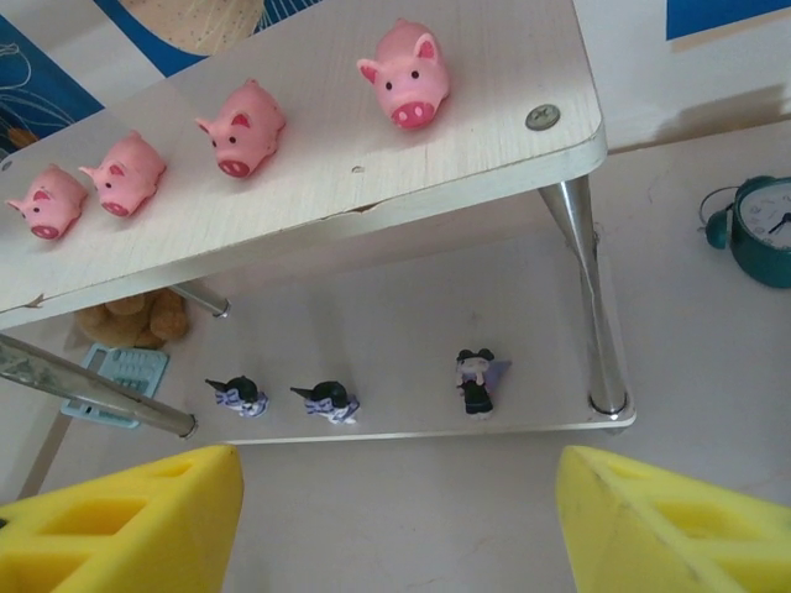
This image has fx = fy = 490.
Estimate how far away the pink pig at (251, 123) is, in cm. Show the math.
True size ~ 4.0 cm
Endpoints: (215, 152), (277, 104)
Size in the image = sqrt((277 - 215)**2 + (152 - 104)**2) = 78 px
Distance = focal length * true size / size in the image = 490 * 4.0 / 78 = 25.1 cm
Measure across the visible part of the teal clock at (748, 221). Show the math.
True size ~ 8.7 cm
Endpoints: (748, 180), (748, 274)
Size in the image = 274 - 180 = 94 px
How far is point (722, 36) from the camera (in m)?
0.453
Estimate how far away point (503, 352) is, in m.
0.446
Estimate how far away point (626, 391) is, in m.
0.382
